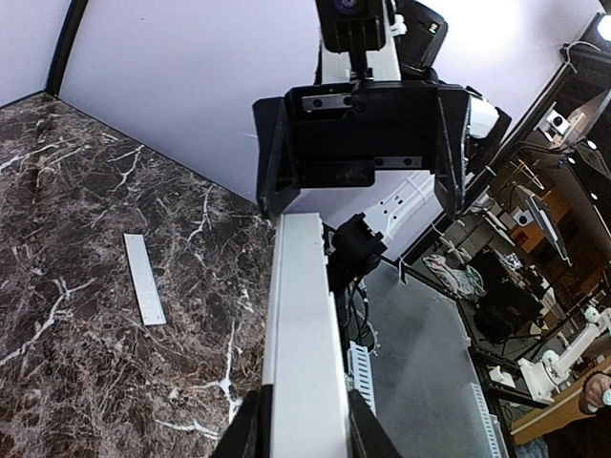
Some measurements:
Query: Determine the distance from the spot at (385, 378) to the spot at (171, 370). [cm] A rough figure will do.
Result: That's roughly 36 centimeters.
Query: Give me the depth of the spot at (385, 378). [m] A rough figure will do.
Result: I'd say 0.51 meters.
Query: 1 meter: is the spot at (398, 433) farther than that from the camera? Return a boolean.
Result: false
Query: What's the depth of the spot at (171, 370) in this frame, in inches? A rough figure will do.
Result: Close to 13 inches.
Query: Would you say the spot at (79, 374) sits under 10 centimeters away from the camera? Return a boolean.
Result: false
